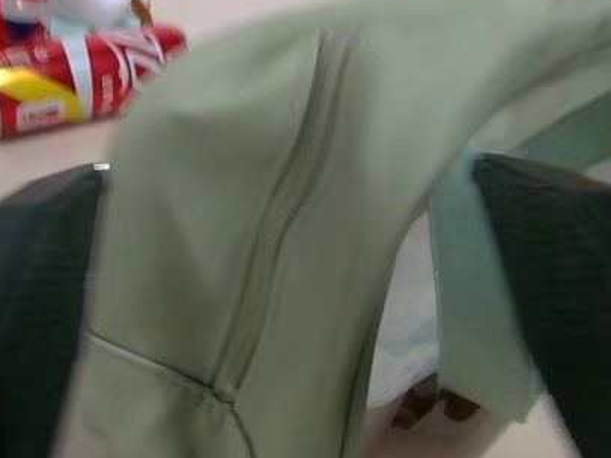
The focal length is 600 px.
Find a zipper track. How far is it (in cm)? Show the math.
Location: (294, 186)
Edge pixels: (229, 389), (342, 35)
Size in the image = √((342 − 229)² + (389 − 35)²) = 372 px
Actual size ≈ 7.5 cm
Distance from the camera = focal length × actual size / size in the image = 600 × 7.5 / 372 = 12.1 cm
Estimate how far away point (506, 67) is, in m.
0.113
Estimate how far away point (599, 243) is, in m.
0.070
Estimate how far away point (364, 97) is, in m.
0.108
